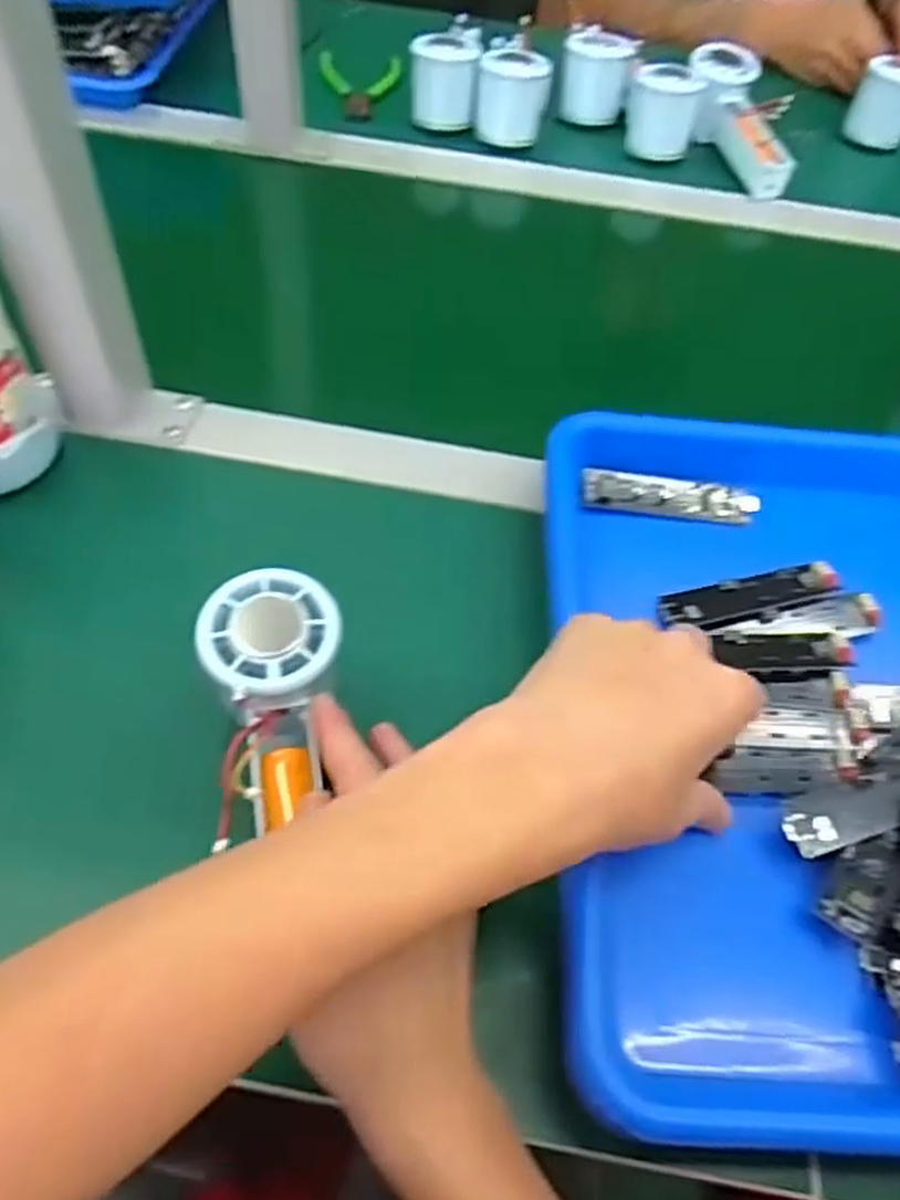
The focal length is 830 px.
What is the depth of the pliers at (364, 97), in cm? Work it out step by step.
Edge pixels: (319, 71), (403, 71)
Physical span parallel to the image plane ≈ 7.7 cm
Span in the image = 403 - 319 = 84 px
Depth = focal length * physical span / span in the image = 830 * 7.7 / 84 = 76.1 cm
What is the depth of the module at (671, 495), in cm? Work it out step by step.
Edge pixels: (581, 486), (760, 510)
Physical span parallel to the image plane ≈ 9.7 cm
Span in the image = sqrt((760 - 581)^2 + (510 - 486)^2) = 181 px
Depth = focal length * physical span / span in the image = 830 * 9.7 / 181 = 44.5 cm
